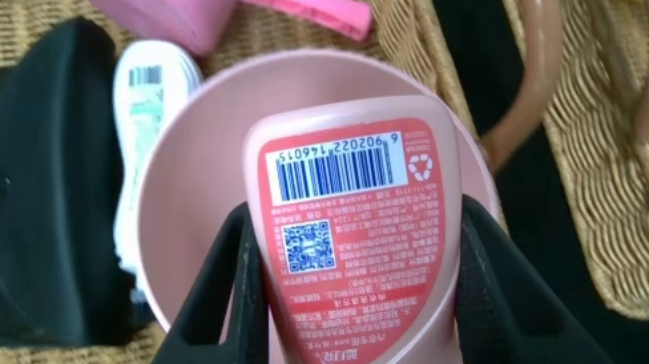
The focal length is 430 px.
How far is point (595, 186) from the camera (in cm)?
24.2
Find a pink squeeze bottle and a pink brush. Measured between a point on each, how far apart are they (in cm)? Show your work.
Pink squeeze bottle: at (354, 189), depth ≈ 9.7 cm
Pink brush: at (180, 13), depth ≈ 21.3 cm
Offset in the image plane ≈ 12.4 cm
Depth offset = 21.3 − 9.7 = 11.6 cm
Total distance = √(offset in the image plane² + depth offset²) = √(12.4² + 11.6²) = 17.0 cm
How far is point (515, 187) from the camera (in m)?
0.267
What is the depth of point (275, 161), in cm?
9.8
